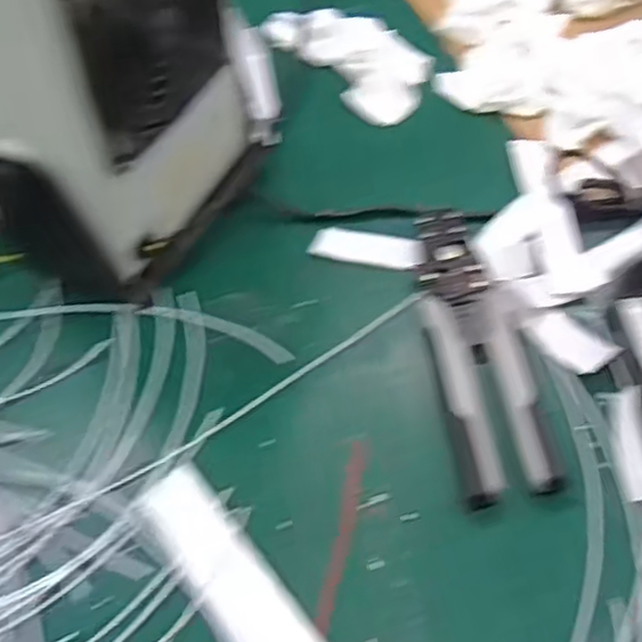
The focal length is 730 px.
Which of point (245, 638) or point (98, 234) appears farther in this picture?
point (98, 234)

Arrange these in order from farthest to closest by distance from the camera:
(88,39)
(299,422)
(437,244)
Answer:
(437,244) > (299,422) > (88,39)

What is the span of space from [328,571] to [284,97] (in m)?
0.370

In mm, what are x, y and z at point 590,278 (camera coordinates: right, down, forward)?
(165, -26, 428)

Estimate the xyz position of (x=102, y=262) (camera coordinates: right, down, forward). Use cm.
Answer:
(-12.6, -3.7, 45.3)

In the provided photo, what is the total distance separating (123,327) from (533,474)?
258mm

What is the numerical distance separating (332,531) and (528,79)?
36.8cm

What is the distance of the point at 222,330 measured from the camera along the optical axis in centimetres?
45.4

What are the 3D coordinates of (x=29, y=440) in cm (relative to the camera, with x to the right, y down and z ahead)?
(-15.0, 5.9, 42.8)

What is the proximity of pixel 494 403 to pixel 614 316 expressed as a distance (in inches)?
3.74

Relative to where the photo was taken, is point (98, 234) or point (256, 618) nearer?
point (256, 618)

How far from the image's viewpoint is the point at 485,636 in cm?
33.6

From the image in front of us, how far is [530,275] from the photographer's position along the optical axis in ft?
1.419

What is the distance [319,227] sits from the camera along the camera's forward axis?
1.632 feet

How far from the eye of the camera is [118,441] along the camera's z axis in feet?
1.393

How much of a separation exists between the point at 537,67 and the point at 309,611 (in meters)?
0.418

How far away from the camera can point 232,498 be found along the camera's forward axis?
0.384 m

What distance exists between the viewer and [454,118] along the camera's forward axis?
541 mm

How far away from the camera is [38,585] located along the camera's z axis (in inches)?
15.01

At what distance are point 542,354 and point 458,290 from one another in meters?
0.063

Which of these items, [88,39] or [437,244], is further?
[437,244]

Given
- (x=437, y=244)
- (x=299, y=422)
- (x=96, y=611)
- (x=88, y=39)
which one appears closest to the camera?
(x=88, y=39)

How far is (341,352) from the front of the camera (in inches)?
16.89
